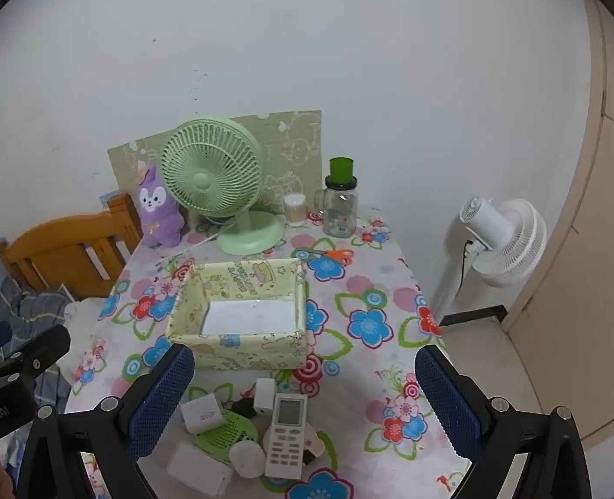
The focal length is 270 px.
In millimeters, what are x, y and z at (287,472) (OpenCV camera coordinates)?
(-23, 266, 237)

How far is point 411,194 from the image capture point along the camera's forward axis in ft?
2.491

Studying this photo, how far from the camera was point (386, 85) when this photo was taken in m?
0.560

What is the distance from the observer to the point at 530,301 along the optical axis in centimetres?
97.3

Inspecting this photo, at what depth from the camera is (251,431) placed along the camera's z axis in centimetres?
29.7

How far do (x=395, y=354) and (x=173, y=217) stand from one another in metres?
0.606

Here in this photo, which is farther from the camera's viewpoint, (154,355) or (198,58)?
(198,58)

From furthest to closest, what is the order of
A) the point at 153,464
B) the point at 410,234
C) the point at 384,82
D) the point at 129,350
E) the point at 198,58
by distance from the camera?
the point at 410,234
the point at 384,82
the point at 198,58
the point at 129,350
the point at 153,464

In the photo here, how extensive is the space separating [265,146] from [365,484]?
0.719 metres

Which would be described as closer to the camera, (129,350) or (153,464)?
(153,464)

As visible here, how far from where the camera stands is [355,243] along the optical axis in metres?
0.631

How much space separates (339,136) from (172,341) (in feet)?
1.941

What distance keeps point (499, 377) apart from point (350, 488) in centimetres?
123.3

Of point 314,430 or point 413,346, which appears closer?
point 314,430

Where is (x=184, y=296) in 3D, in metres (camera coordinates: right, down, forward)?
(-0.199, 0.074, 0.397)

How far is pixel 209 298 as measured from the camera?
1.571 ft

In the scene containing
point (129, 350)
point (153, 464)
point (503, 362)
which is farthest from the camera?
point (503, 362)

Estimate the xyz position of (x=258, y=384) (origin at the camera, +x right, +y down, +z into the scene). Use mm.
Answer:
(-67, 185, 329)

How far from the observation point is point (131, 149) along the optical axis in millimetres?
585

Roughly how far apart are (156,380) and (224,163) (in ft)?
1.366

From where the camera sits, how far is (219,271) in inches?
17.46

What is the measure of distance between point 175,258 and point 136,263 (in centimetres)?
12.4

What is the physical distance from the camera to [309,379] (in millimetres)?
369
